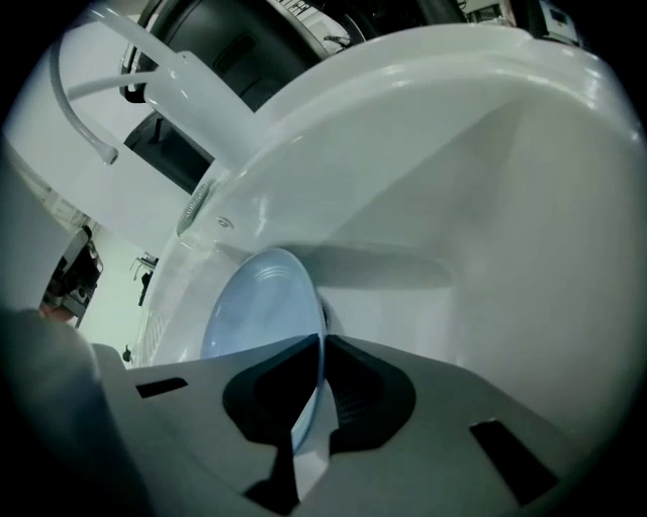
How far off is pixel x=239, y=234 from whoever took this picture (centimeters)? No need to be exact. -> 20 cm.
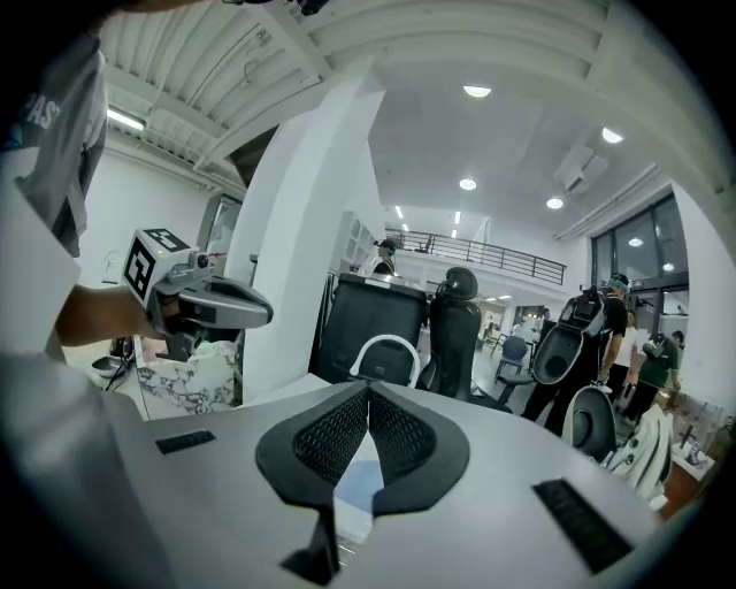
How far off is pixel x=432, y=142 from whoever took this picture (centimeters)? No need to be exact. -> 320 cm.
